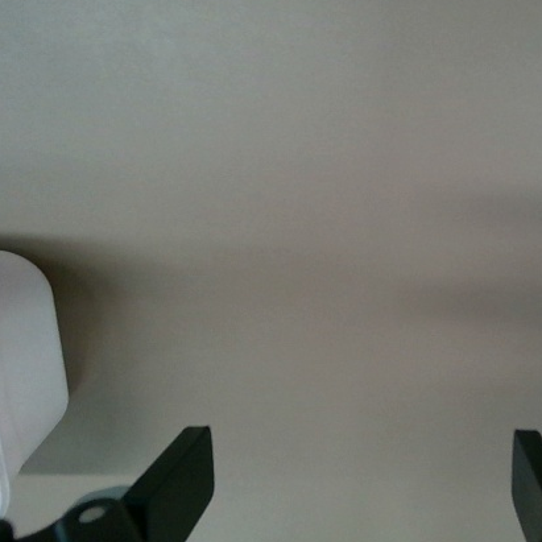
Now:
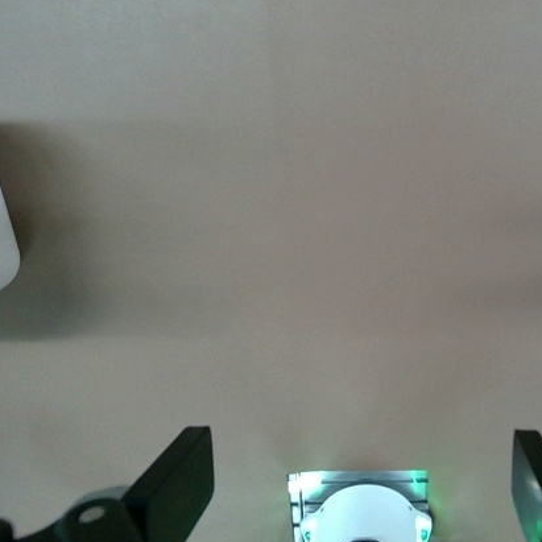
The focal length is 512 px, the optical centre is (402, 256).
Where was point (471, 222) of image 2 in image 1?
out of view
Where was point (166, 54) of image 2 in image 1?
[260, 199]
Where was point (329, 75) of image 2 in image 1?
[435, 232]
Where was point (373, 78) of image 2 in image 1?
[483, 237]
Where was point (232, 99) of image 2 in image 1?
[326, 249]
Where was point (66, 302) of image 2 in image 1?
[112, 443]
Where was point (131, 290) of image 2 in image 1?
hidden
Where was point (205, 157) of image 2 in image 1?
[288, 305]
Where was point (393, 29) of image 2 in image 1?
[510, 190]
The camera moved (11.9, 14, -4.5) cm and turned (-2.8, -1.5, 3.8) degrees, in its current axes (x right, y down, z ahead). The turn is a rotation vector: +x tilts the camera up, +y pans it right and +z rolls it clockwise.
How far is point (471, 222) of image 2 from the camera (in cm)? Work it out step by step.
In image 1: out of view, so can't triangulate
Depth ~ 59.6 cm
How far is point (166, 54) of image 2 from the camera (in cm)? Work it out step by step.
In image 1: (260, 199)
Lens distortion: small
Without the rotation = (260, 199) rotated by (2.8, 1.5, -3.8) degrees = (269, 183)
Shift in y = 183 - 54 = 129 px
Pixels from centre = 183 - 256 = -73 px
Depth = (focal length * move down - pixels from centre * move ahead) / shift = (512 * 14 - (-73) * (-4.5)) / 129 = (7168 - 328.5) / 129 = 6839.5 / 129 = 53.0 cm
